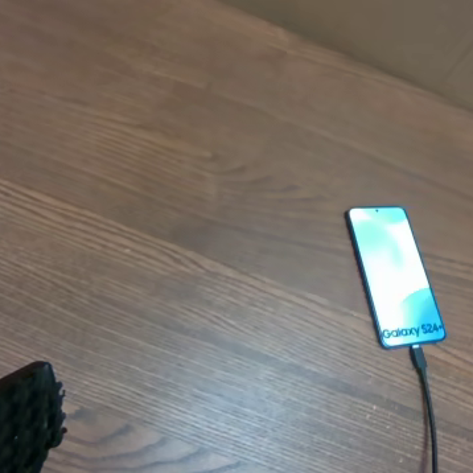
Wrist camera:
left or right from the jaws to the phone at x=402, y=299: Right.
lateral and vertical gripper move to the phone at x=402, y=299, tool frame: Right: 14 centimeters, down: 18 centimeters.
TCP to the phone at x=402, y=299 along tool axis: 30 centimeters.
